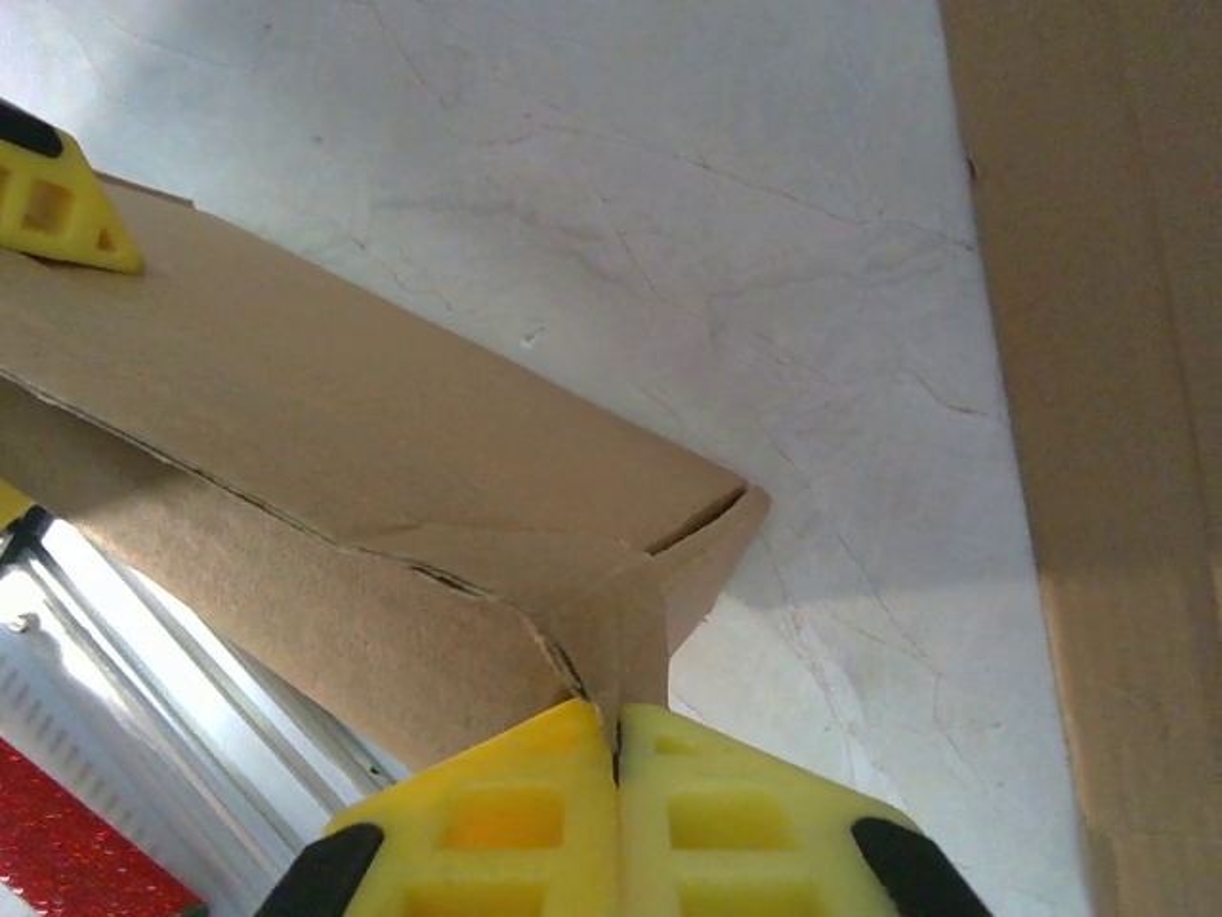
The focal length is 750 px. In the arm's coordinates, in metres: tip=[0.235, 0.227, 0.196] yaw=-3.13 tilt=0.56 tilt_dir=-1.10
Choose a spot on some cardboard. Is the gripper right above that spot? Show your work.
Cardboard: pixel (1089, 96)
Spot straight below the gripper: (748, 574)
Error right in the picture ~ 0.111 m
Error up in the picture ~ 0.154 m
Picture right, in the arm's axes = (cos(yaw), sin(yaw)) = (cos(-3.13), sin(-3.13)) = (-1.000, -0.012)
Picture up, in the arm's axes = (-sin(yaw), cos(yaw)) = (0.012, -1.000)
Move = error right * picture right + error up * picture up = 0.111 * (-1.000, -0.012) + 0.154 * (0.012, -1.000) = (-0.109, -0.155) m
Goal = tip + move = (0.235, 0.227) + (-0.109, -0.155) = (0.126, 0.072) m
Distance to move = sqrt((-0.109)**2 + (-0.155)**2) = 0.189 m
Lined up (within 0.02 m)? 0.189 >= 0.02, so no
